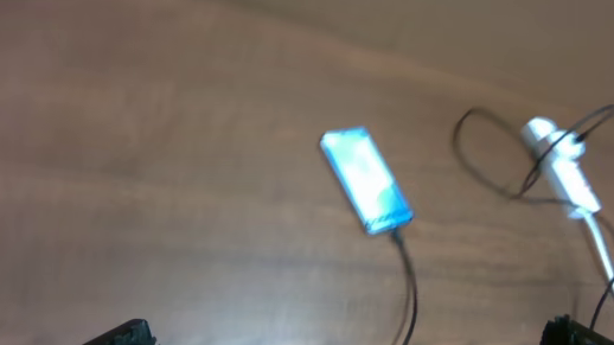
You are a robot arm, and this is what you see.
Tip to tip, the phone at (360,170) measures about 160 mm.
